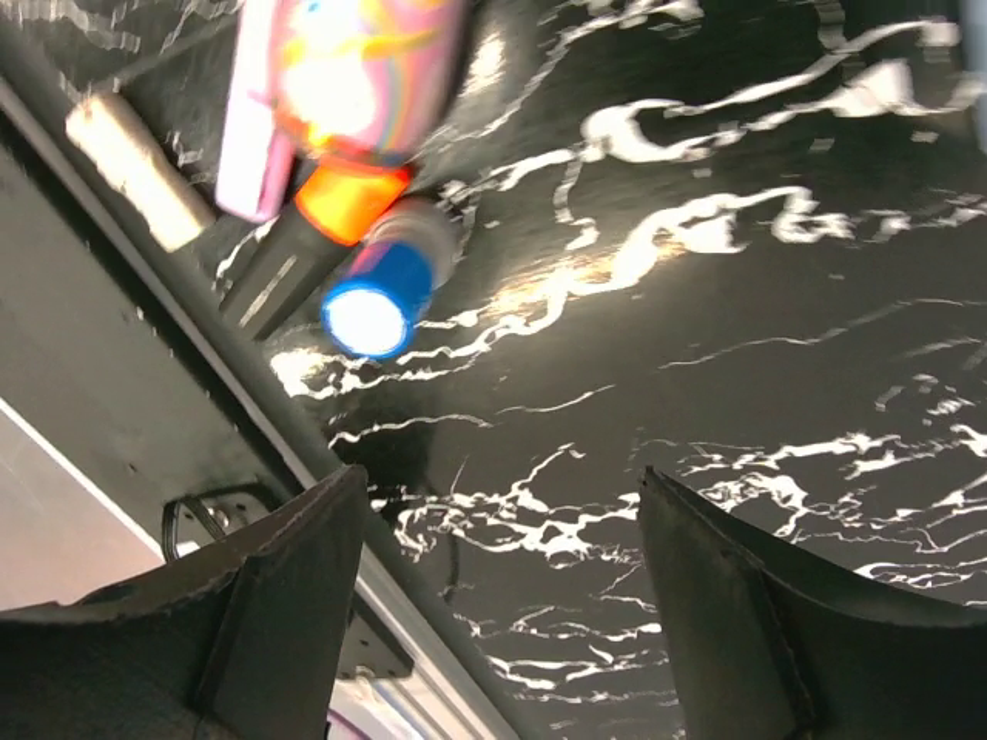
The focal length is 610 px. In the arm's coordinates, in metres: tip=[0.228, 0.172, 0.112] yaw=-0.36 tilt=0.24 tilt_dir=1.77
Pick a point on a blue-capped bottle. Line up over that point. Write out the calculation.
Blue-capped bottle: pixel (378, 301)
Where the gripper would land: (528, 261)
Error right in the picture ≈ -0.038 m
Error up in the picture ≈ 0.017 m (as if seen from straight overhead; perspective puts the point's pixel below the landing spot)
Picture right, in the arm's axes = (cos(yaw), sin(yaw)) = (cos(-0.36), sin(-0.36)) = (0.936, -0.352)
Picture up, in the arm's axes = (-sin(yaw), cos(yaw)) = (0.352, 0.936)
Move = error right · picture right + error up · picture up = -0.038 · (0.936, -0.352) + 0.017 · (0.352, 0.936) = (-0.030, 0.029) m
Goal = tip + move = (0.228, 0.172) + (-0.030, 0.029) = (0.198, 0.201) m
Length of the move = √((-0.030)² + 0.029²) = 0.042 m
Already lined up (within 0.02 m)? 0.042 ≥ 0.02, so no
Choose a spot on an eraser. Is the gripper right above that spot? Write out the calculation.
Eraser: pixel (136, 147)
Where the gripper would land: (528, 261)
Error right in the picture ≈ -0.140 m
Error up in the picture ≈ 0.040 m
Picture right, in the arm's axes = (cos(yaw), sin(yaw)) = (cos(-0.36), sin(-0.36)) = (0.936, -0.352)
Picture up, in the arm's axes = (-sin(yaw), cos(yaw)) = (0.352, 0.936)
Move = error right · picture right + error up · picture up = -0.140 · (0.936, -0.352) + 0.040 · (0.352, 0.936) = (-0.117, 0.087) m
Goal = tip + move = (0.228, 0.172) + (-0.117, 0.087) = (0.111, 0.259) m
Length of the move = √((-0.117)² + 0.087²) = 0.146 m
Lined up (within 0.02 m)? 0.146 ≥ 0.02, so no
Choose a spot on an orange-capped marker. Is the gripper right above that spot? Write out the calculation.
Orange-capped marker: pixel (332, 216)
Where the gripper would land: (528, 261)
Error right in the picture ≈ -0.068 m
Error up in the picture ≈ 0.021 m
Picture right, in the arm's axes = (cos(yaw), sin(yaw)) = (cos(-0.36), sin(-0.36)) = (0.936, -0.352)
Picture up, in the arm's axes = (-sin(yaw), cos(yaw)) = (0.352, 0.936)
Move = error right · picture right + error up · picture up = -0.068 · (0.936, -0.352) + 0.021 · (0.352, 0.936) = (-0.056, 0.044) m
Goal = tip + move = (0.228, 0.172) + (-0.056, 0.044) = (0.172, 0.216) m
Length of the move = √((-0.056)² + 0.044²) = 0.071 m
Lined up (within 0.02 m)? 0.071 ≥ 0.02, so no
